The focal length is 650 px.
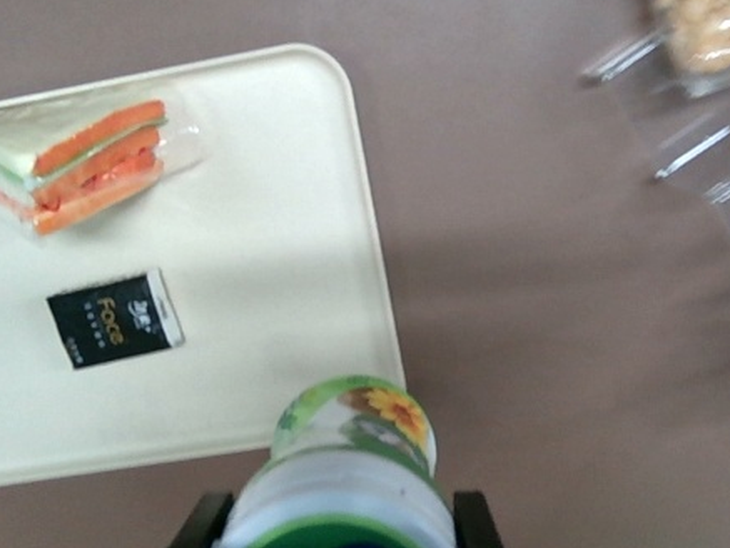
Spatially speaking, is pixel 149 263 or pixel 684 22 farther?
pixel 149 263

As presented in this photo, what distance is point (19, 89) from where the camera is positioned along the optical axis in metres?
0.43

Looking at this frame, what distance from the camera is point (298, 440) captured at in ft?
0.53

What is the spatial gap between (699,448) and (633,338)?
0.10 meters

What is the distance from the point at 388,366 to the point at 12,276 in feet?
0.89

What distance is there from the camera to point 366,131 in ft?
1.39

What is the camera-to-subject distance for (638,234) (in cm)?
42.7

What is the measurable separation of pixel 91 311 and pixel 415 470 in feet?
1.13

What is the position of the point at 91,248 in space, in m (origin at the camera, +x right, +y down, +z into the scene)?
(-0.188, -0.018, 0.449)

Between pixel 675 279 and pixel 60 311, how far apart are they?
1.362 feet

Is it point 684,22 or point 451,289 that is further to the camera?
point 451,289

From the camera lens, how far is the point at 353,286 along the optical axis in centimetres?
44.5

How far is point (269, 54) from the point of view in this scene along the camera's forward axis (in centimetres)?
41.0

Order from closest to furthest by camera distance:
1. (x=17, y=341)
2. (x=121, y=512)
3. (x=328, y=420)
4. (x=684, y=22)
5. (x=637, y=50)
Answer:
(x=328, y=420) < (x=684, y=22) < (x=637, y=50) < (x=17, y=341) < (x=121, y=512)

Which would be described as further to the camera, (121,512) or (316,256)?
(121,512)

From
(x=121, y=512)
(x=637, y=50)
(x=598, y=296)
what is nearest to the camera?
(x=637, y=50)

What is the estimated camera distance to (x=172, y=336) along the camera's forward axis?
44.2cm

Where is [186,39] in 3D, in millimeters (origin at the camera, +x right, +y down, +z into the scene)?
(-113, -149, 415)

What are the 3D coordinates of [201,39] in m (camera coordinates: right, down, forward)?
(-0.103, -0.148, 0.415)

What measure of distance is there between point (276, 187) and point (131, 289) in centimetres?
11.6

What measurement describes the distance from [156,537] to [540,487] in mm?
304

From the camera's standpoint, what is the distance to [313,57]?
40.9cm

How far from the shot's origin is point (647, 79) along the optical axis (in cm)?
40.2
